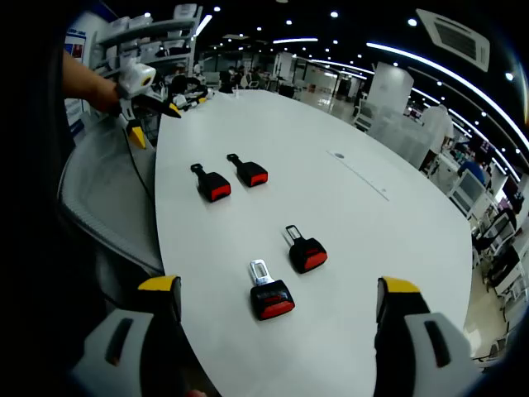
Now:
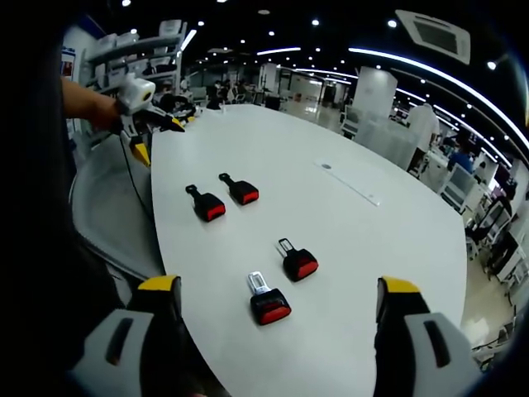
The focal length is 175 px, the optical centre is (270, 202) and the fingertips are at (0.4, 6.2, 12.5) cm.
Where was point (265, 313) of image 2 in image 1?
[266, 307]
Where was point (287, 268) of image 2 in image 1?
[293, 258]
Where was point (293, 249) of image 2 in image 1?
[300, 237]
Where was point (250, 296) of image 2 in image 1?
[251, 287]
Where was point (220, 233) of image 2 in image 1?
[223, 216]
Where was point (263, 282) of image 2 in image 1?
[265, 272]
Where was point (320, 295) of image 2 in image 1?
[327, 288]
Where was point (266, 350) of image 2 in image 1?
[265, 348]
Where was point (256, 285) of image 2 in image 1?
[258, 275]
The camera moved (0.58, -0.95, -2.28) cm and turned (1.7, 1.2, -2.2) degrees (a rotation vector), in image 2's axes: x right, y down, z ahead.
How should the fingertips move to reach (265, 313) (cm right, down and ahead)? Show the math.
Same point in image 1: (266, 307)
Lens distortion: too large to triangulate
Depth by eye ≈ 20.7 cm
Right of the camera ≈ -0.7 cm
Down from the camera ≈ 15.3 cm
Offset = (right, down, depth) − fingertips = (-0.7, 15.3, 20.7) − (0.4, 6.2, 12.5) = (-1.1, 9.1, 8.2) cm
Between the fingers? no
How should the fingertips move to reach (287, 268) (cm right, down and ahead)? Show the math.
Same point in image 1: (293, 258)
Lens distortion: small
Corrected for the turn = (293, 258) rotated by (-1.7, -1.2, 2.2) degrees = (287, 264)
Shift in y = 264 − 268 = -4 px, too small to triangulate
Depth by eye ≈ 28.6 cm
Right of the camera ≈ 2.9 cm
Down from the camera ≈ 11.3 cm
Offset = (right, down, depth) − fingertips = (2.9, 11.3, 28.6) − (0.4, 6.2, 12.5) = (2.5, 5.1, 16.1) cm
Between the fingers? no
